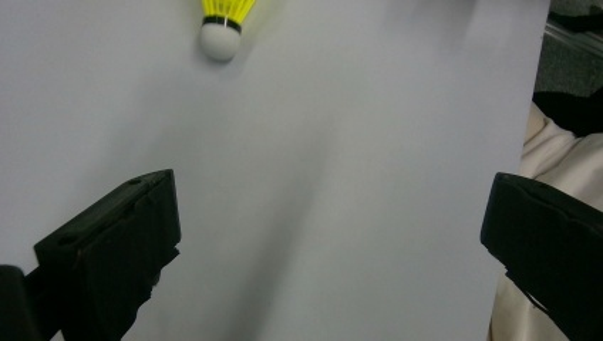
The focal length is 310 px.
Less than 35cm between the lens and the shuttlecock at pixel [221, 27]?
yes
Range to the surface at [477, 90]? Answer in cm.
I'd say 25.2cm.
How much deeper does the surface at [327, 24] sit in the image than the surface at [543, 293]? Answer in cm.
Around 17.2cm deeper.
From the camera, how far is the surface at [351, 249]? Answer in cm.
It's about 20.7cm away.
From the camera's point of view, is the surface at [91, 93] more than 10cm away?
yes
Which one is farther, camera-wise: the surface at [226, 77] or the surface at [511, 264]?
The farther one is the surface at [226, 77].
